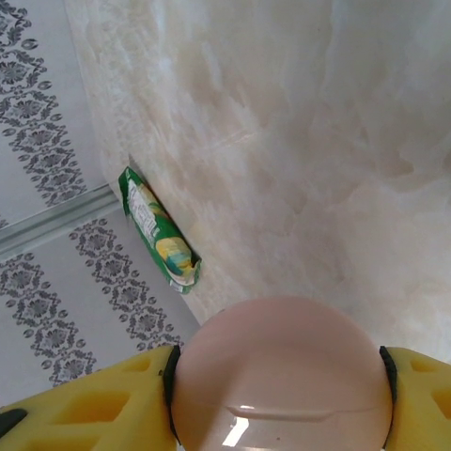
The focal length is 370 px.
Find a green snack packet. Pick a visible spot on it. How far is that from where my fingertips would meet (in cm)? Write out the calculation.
Where the fingertips would meet: pixel (281, 369), depth ≈ 9.3 cm
Green snack packet: pixel (176, 258), depth ≈ 42.0 cm
Forward = object depth - fingertip depth = 42.0 - 9.3 = 32.7 cm
Right of the fingertips ≈ -11.8 cm
Down from the fingertips ≈ -0.2 cm
Straight-line distance = √(forward² + right² + down²) = √(32.7² + (-11.8)² + (-0.2)²) = 34.8 cm
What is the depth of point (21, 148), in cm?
48.5
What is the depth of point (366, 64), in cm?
12.4
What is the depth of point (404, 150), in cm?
13.0
